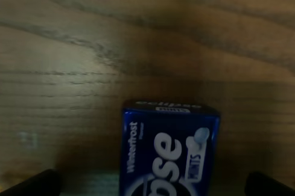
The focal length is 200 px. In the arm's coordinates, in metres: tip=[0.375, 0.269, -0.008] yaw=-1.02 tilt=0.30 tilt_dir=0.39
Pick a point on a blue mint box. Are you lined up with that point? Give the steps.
Blue mint box: at (169, 158)
Where the gripper would land: (156, 170)
Offset right in the image: about 0.004 m
Offset up in the image: about 0.016 m
Image right, in the arm's axes = (cos(yaw), sin(yaw)) = (cos(-1.02), sin(-1.02)) = (0.523, -0.852)
Image up, in the arm's axes = (-sin(yaw), cos(yaw)) = (0.852, 0.523)
Move = offset right * image right + offset up * image up = 0.004 * (0.523, -0.852) + 0.016 * (0.852, 0.523) = (0.016, 0.005) m
New position = tip + move = (0.375, 0.269) + (0.016, 0.005) = (0.391, 0.274) m
Length of the move = sqrt(0.016^2 + 0.005^2) = 0.017 m
Lined up (within 0.02 m)? 0.017 < 0.02, so yes
